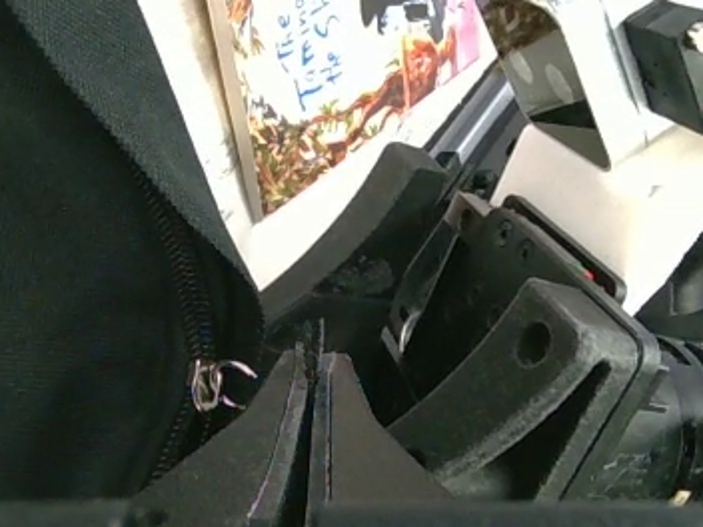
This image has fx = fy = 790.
From the surface at (x=20, y=360), how far is the surface at (x=642, y=24)? Answer in centimetres. Digits only.
Answer:
15.6
What's the distance to the surface at (x=248, y=416) from the camera position? Answer in centimetres. Digits only.
Answer:
10.8
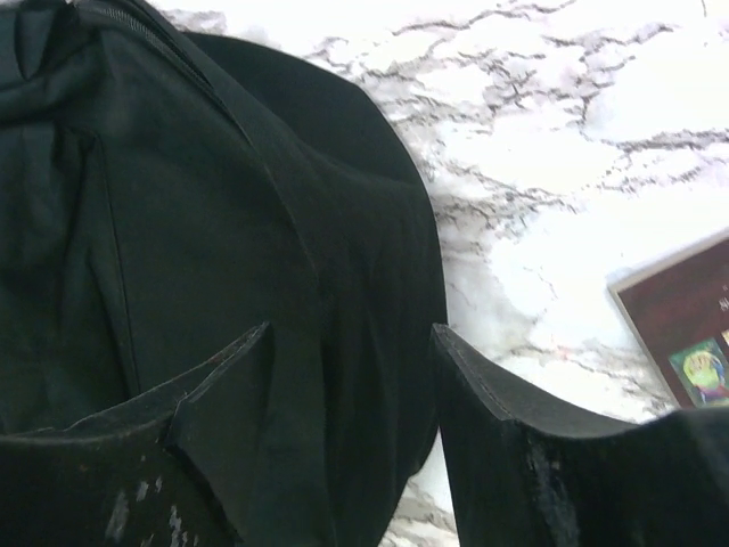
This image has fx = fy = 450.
From the surface at (x=124, y=482), how far is the surface at (x=409, y=478)? Answer in centimetres. Digits only.
Answer:
21.5
What's the distance to the surface at (x=124, y=482) from the camera position? Answer in centimetres. Digits only.
Answer:
6.0
